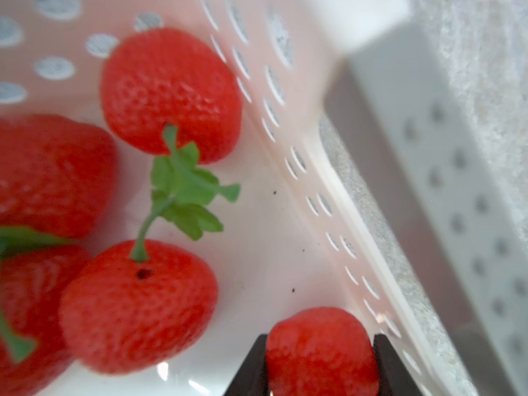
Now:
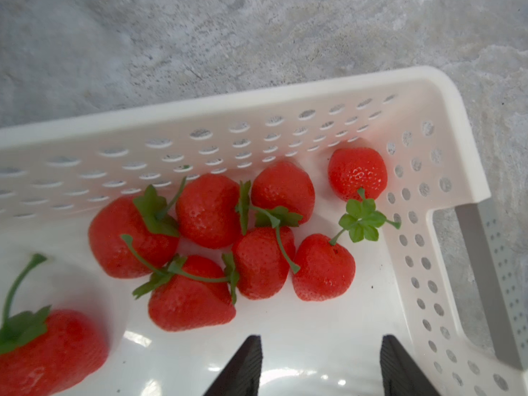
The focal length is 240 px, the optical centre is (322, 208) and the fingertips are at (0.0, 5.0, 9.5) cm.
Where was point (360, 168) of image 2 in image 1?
[150, 83]
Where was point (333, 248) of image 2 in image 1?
[136, 269]
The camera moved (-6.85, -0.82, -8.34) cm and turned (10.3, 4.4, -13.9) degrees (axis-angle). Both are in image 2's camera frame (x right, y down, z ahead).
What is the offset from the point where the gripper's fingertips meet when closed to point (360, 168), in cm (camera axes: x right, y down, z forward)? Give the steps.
Match in image 1: (150, 83)
Lens distortion: small
Without the rotation = (150, 83) rotated by (-10.3, -4.4, 13.9) degrees = (167, 91)
Parallax in x = 167 − 360 = -193 px
Pixels from centre = 167 − 322 = -155 px
Depth = (focal length × move right − pixels from centre × move ahead) / parallax = (240 × (-6.85) − (-155) × (-8.34)) / (-193) = (-1644 − 1292.7) / (-193) = -2936.7 / (-193) = 15.2 cm
Right of the camera ≈ 2.4 cm
Down from the camera ≈ -2.3 cm
Offset = (right, down, depth) − fingertips = (2.4, -2.3, 15.2) − (0.0, 5.0, 9.5) = (2.4, -7.3, 5.7) cm
Would the fingertips close on that exact spot? no
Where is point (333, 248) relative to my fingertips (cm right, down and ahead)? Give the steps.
Match in image 1: (136, 269)
Lens distortion: small
Without the rotation = (136, 269) rotated by (-10.3, -4.4, 13.9) degrees = (78, 267)
Parallax in x = 78 − 333 = -255 px
Pixels from centre = 78 − 322 = -244 px
Depth = (focal length × move right − pixels from centre × move ahead) / parallax = (240 × (-6.85) − (-244) × (-8.34)) / (-255) = (-1644 − 2034.96) / (-255) = -3678.96 / (-255) = 14.4 cm
Right of the camera ≈ 0.7 cm
Down from the camera ≈ 2.2 cm
Offset = (right, down, depth) − fingertips = (0.7, 2.2, 14.4) − (0.0, 5.0, 9.5) = (0.7, -2.8, 4.9) cm
Would the fingertips close on that exact spot? no
